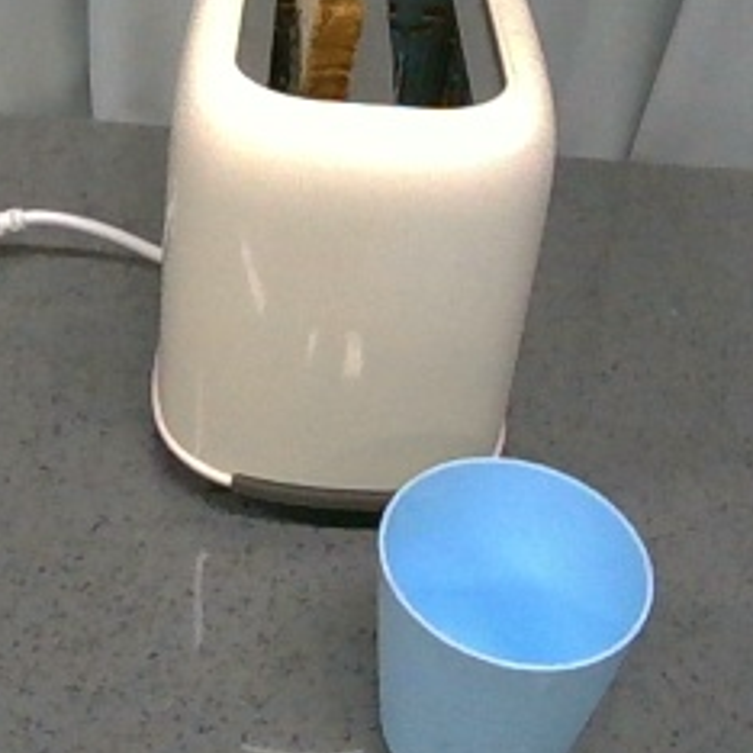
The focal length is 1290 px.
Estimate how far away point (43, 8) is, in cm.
72.4
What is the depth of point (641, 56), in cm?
70.1
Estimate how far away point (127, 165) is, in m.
0.697
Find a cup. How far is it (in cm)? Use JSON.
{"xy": [516, 584], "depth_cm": 40.7}
